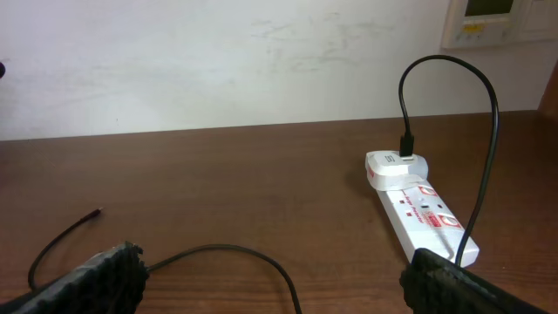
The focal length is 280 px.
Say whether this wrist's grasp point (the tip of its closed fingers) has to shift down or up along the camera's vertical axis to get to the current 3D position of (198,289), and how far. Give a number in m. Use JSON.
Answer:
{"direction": "down", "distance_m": 0.097}

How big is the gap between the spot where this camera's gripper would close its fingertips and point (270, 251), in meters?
0.232

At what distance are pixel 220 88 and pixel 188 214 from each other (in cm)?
30.4

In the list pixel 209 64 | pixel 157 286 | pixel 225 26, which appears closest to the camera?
pixel 157 286

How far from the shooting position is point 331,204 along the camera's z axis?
0.380 m

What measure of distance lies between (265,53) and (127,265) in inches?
20.80

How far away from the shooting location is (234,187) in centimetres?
42.8

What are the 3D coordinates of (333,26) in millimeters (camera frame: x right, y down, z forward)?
(108, -245, 535)

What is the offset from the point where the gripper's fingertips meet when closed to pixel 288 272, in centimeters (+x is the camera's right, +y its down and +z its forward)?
(1.2, 8.5, 19.5)

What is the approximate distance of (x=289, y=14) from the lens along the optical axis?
0.524 metres

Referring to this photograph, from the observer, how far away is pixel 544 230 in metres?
0.316

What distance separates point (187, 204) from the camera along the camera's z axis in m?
0.398

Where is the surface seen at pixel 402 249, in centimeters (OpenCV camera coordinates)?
(13.7, 10.1, 30.6)

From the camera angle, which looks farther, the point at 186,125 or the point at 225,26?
the point at 186,125

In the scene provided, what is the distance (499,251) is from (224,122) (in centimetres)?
51.6

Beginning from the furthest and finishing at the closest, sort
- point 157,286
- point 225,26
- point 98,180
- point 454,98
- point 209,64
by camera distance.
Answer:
point 454,98 > point 209,64 > point 225,26 > point 98,180 > point 157,286

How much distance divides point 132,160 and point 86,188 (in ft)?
0.310

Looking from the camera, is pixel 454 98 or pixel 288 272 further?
pixel 454 98

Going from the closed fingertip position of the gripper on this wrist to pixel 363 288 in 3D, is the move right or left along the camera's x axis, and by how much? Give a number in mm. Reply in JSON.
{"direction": "right", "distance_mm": 83}

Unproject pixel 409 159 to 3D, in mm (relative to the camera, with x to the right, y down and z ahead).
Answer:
(166, 4, 353)

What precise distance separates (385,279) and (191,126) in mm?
502

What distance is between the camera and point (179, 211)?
1.266 feet

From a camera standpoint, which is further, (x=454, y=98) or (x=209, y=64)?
(x=454, y=98)

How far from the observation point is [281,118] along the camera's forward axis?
2.055ft

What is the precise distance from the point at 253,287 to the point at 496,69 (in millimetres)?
637

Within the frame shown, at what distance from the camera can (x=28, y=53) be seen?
0.553 metres

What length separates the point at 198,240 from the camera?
0.338 m
